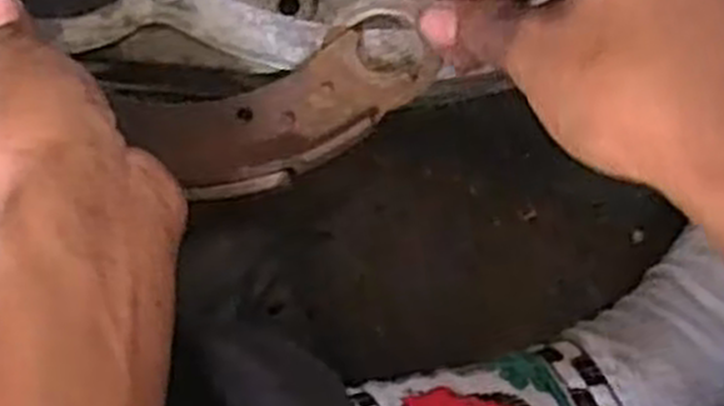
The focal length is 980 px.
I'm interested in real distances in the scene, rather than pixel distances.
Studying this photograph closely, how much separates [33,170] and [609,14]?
17.1 cm

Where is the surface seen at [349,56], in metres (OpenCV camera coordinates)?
(-0.006, -0.056, 0.379)

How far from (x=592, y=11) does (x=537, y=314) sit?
0.195 metres

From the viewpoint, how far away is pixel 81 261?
270mm

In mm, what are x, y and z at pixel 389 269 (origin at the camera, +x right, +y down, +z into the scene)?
(12, 30, 453)

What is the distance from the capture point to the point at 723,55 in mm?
273

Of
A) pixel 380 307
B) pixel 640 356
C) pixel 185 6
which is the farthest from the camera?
pixel 380 307

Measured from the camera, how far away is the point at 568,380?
13.79 inches

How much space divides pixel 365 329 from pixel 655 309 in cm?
13.4

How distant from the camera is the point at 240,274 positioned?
0.362 metres

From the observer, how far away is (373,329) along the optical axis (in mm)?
450

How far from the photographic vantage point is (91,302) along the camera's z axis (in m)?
0.268

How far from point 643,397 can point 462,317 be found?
123mm

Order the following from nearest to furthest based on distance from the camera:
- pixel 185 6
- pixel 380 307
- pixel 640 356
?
1. pixel 640 356
2. pixel 185 6
3. pixel 380 307

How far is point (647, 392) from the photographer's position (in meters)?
0.345

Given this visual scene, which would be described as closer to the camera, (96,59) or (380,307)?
(96,59)

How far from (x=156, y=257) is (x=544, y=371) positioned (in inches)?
5.71

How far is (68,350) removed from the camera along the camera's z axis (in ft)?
0.846

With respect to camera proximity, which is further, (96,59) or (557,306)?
(557,306)

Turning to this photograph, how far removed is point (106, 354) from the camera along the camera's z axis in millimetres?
264

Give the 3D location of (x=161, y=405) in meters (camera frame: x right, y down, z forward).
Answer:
(-0.058, 0.059, 0.279)

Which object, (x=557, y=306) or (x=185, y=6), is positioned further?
(x=557, y=306)

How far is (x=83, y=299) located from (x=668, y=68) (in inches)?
6.69
